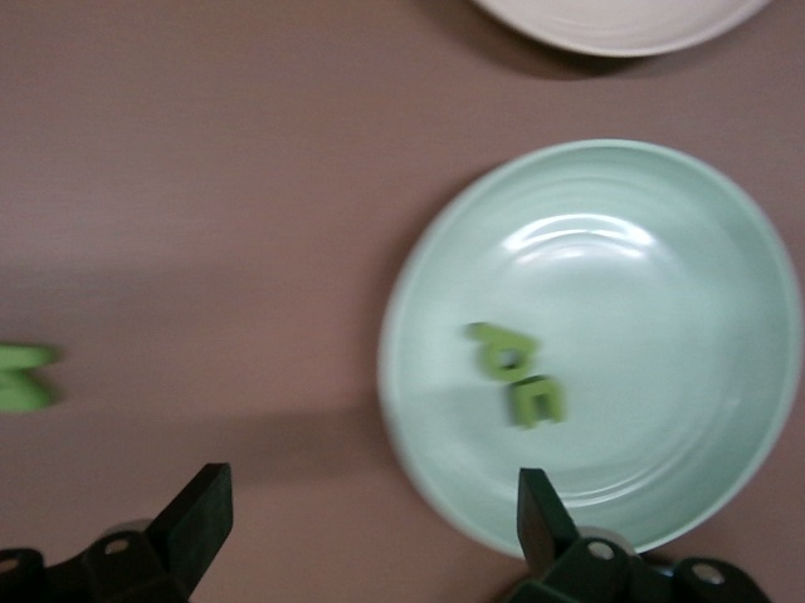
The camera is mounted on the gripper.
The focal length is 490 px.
Could you tell me the side and height adjustment to line the gripper up with the green plate @ (619, 254)? (in centimetres)
right by 11.5; up by 8.1

Forward gap along the gripper's pointing direction between gripper tips and the green plate @ (619, 254)? (in centimetres)
8.1

